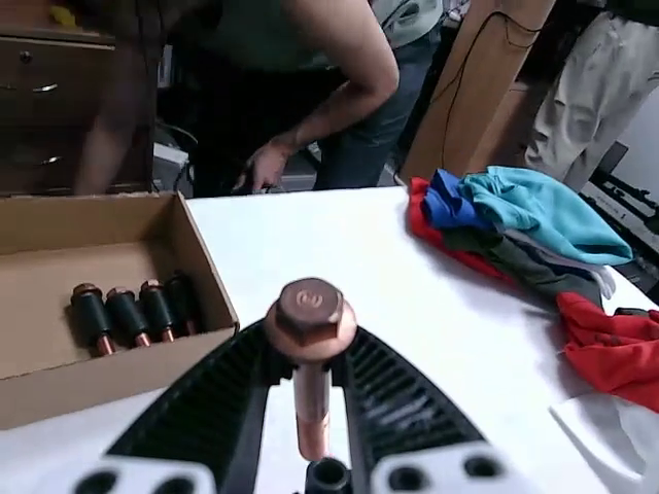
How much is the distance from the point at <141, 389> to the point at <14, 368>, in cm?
7.8
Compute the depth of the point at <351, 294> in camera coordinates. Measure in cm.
42.6
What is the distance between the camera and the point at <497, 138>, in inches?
70.9
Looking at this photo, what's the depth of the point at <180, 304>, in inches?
13.6
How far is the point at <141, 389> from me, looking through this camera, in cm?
29.8
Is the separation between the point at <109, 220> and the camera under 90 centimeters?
Yes
